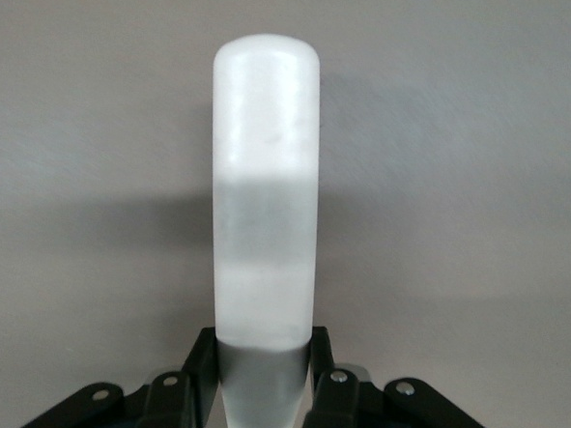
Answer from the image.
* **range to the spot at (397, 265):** 7.6 inches.
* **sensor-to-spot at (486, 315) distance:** 7.6 inches.
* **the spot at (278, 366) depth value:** 5.3 inches.
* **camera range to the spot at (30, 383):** 8.5 inches.
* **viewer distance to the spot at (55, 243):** 8.1 inches.
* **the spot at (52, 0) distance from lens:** 7.4 inches.
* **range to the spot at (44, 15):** 7.4 inches.
